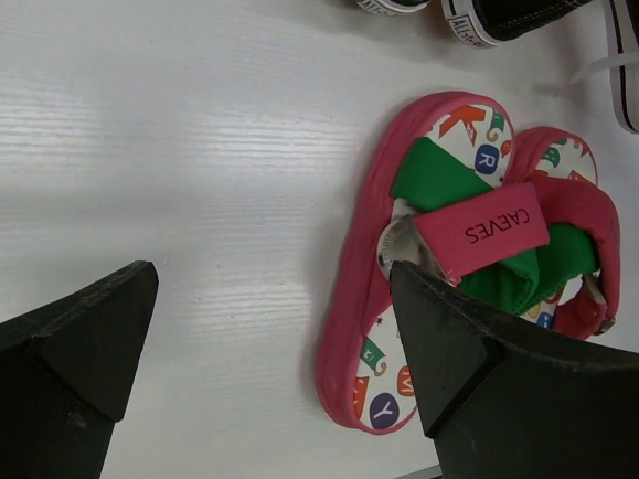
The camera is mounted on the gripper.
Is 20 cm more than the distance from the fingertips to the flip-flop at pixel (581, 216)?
No
